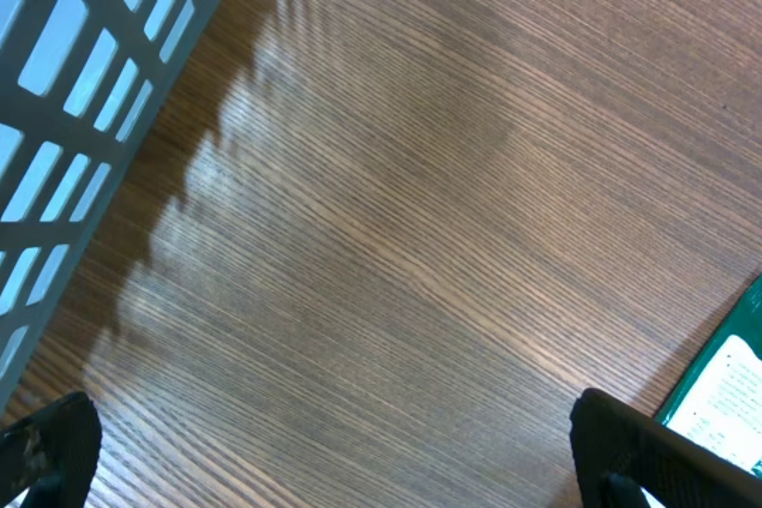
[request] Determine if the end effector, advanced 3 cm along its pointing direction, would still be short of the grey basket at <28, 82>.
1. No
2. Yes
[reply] 2
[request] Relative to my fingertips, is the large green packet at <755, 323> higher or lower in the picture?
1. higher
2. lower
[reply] 1
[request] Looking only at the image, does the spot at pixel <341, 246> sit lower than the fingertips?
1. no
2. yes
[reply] 1
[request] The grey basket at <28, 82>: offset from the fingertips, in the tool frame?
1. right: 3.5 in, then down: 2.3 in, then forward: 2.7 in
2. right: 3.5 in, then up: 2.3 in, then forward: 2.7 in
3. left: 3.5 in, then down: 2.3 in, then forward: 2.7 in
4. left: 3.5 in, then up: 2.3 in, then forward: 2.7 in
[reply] 4
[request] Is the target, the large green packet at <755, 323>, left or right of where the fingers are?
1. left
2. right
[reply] 2
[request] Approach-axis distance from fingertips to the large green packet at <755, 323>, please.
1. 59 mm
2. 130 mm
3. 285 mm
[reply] 2
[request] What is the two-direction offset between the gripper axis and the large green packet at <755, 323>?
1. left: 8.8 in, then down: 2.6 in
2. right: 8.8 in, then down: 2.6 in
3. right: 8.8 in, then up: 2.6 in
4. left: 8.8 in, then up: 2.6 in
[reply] 2
